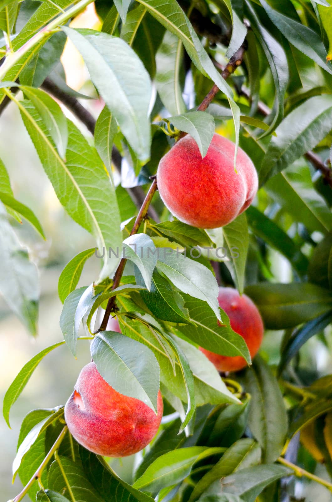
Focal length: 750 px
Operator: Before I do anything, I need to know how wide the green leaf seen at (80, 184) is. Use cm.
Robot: around 3.4 cm
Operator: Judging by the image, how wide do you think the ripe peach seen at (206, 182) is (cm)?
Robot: around 7.1 cm
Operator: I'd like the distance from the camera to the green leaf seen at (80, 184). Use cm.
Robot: around 46.9 cm
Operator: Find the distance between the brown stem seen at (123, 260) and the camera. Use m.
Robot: around 0.550 m
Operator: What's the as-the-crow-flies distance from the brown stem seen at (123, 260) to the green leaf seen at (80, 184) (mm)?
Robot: around 97 mm
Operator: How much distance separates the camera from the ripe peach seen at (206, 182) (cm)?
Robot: around 55.4 cm
